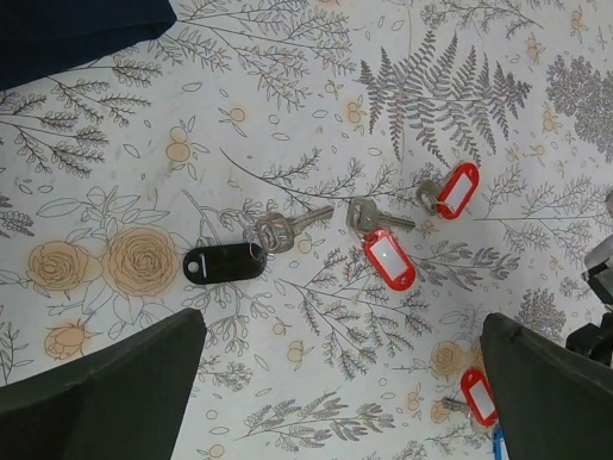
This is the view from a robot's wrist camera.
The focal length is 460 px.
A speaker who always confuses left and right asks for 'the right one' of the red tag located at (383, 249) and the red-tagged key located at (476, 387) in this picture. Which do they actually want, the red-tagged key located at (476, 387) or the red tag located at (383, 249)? The red tag
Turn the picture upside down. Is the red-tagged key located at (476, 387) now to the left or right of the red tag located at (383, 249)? Left
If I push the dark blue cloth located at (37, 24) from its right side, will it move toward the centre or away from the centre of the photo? Away from the centre
